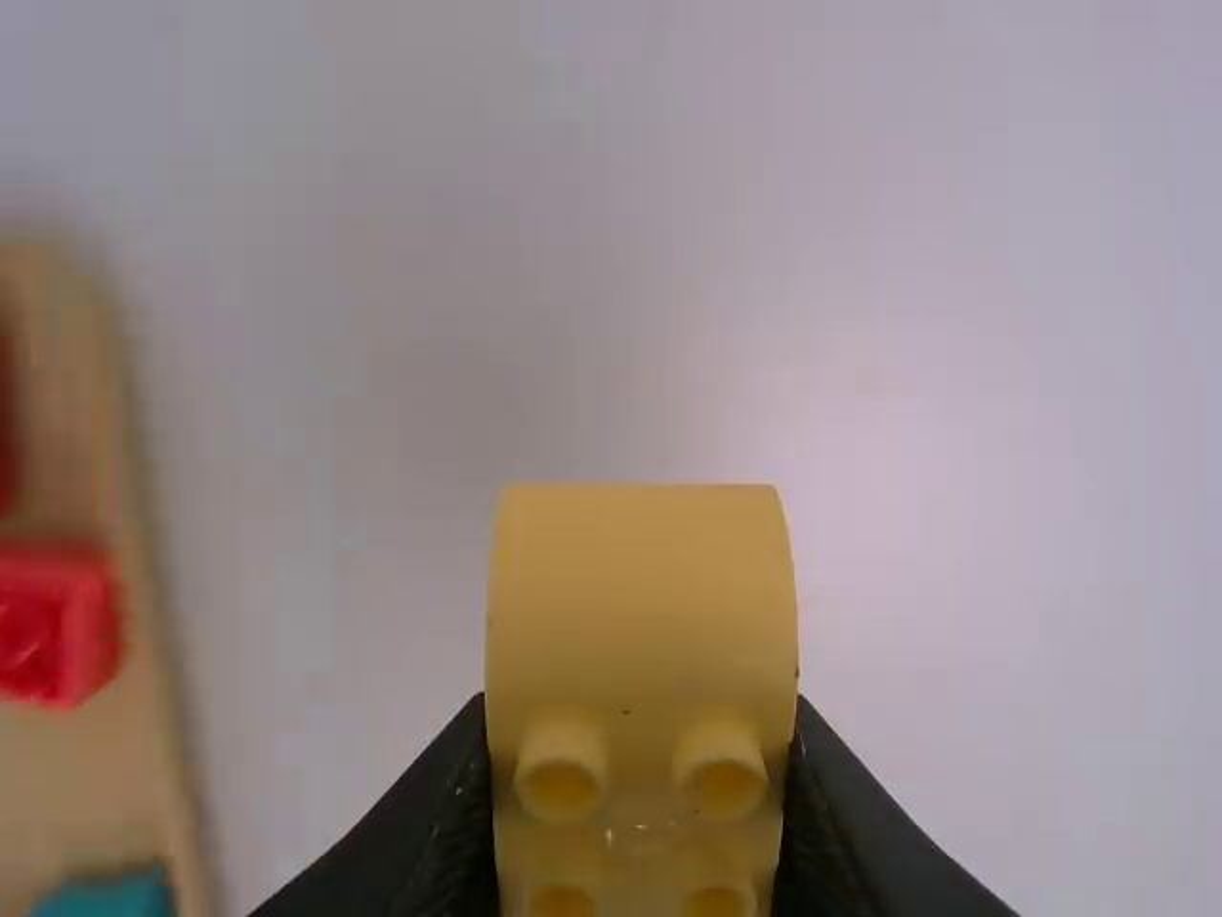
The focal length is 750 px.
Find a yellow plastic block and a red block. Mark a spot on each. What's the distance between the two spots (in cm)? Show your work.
Yellow plastic block: at (638, 591), depth ≈ 7.3 cm
Red block: at (77, 619), depth ≈ 16.9 cm
Offset in the image plane ≈ 13.0 cm
Depth offset = 16.9 - 7.3 = 9.6 cm
Distance = sqrt(offset in the image plane^2 + depth offset^2) = sqrt(13.0^2 + 9.6^2) = 16.2 cm
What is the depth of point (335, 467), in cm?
18.7
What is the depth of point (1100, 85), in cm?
17.1
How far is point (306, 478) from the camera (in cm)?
18.7
